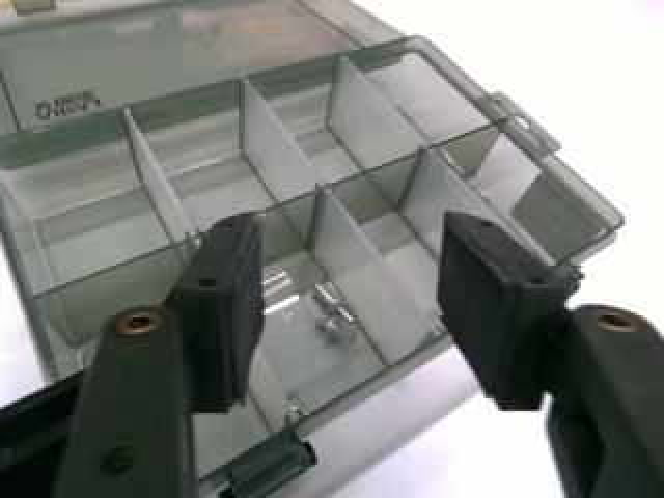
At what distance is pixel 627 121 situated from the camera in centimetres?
28.3

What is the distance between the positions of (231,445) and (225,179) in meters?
0.112

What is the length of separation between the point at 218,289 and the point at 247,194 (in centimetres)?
13.1

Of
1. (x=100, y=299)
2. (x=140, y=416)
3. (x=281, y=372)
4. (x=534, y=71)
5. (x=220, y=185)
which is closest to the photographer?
(x=140, y=416)

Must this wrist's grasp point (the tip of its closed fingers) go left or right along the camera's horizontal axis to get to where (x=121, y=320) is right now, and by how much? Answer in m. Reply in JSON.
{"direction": "left", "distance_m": 0.042}

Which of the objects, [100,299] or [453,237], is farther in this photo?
[100,299]

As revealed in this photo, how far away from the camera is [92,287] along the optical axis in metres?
0.129

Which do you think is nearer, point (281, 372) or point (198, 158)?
point (281, 372)

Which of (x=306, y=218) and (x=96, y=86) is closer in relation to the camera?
(x=306, y=218)

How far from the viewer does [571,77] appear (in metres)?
0.300

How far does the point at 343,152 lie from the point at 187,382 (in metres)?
0.175

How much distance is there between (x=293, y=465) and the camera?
0.380ft

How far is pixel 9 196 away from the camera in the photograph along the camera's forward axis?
15.6 centimetres

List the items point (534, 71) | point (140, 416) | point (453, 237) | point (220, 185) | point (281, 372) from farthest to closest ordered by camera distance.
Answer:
point (534, 71) → point (220, 185) → point (281, 372) → point (453, 237) → point (140, 416)

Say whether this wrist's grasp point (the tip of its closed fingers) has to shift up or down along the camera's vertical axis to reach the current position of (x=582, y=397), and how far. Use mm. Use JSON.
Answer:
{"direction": "down", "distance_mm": 20}

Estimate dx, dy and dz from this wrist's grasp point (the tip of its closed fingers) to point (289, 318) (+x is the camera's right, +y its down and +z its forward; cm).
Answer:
(-2.4, 2.4, 6.0)

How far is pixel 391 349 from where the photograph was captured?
16.0 centimetres

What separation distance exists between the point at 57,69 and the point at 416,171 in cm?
18.0

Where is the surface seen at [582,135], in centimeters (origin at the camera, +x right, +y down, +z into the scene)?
(14.7, -6.7, 26.7)

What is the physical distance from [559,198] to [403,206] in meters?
0.064

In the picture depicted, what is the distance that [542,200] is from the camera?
19.6 centimetres

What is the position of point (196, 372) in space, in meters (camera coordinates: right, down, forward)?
(-0.024, 0.021, 0.078)

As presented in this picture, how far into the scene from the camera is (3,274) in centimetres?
16.4

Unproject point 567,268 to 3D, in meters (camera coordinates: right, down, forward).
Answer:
(0.083, 0.007, 0.159)

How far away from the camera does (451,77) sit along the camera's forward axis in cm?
21.4

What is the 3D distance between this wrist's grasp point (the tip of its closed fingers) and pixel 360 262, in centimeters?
4.3
